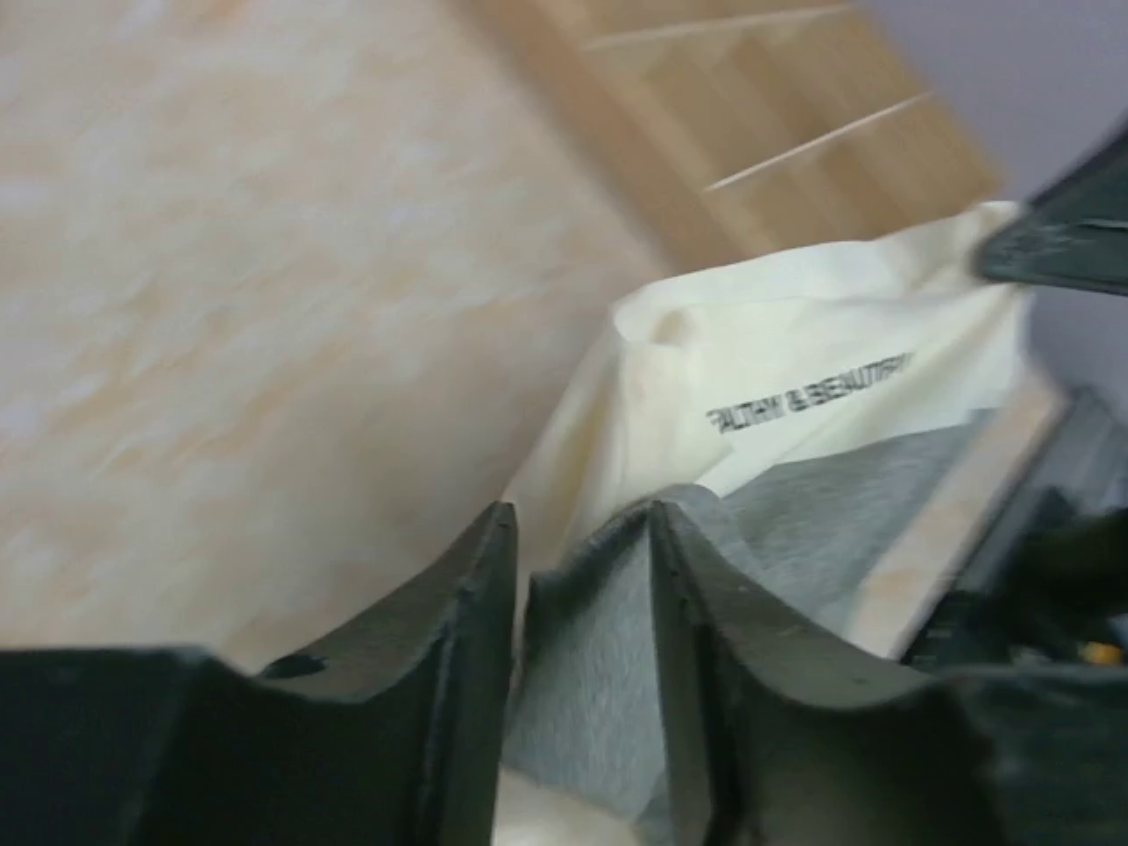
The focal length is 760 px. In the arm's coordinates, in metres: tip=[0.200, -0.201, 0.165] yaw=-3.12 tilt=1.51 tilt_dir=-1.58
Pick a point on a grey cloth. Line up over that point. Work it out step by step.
Grey cloth: at (804, 527)
Where the gripper would land: (546, 552)
Error right in the picture ≈ 0.096 m
Error up in the picture ≈ 0.040 m
Picture right, in the arm's axes = (cos(yaw), sin(yaw)) = (cos(-3.12), sin(-3.12)) = (-1.000, -0.022)
Picture up, in the arm's axes = (-sin(yaw), cos(yaw)) = (0.022, -1.000)
Move = error right × picture right + error up × picture up = 0.096 × (-1.000, -0.022) + 0.040 × (0.022, -1.000) = (-0.095, -0.042) m
Target = tip + move = (0.200, -0.201) + (-0.095, -0.042) = (0.105, -0.243) m
Distance to move = √((-0.095)² + (-0.042)²) = 0.104 m
Lined up to begin with (within 0.02 m)? 0.104 ≥ 0.02, so no
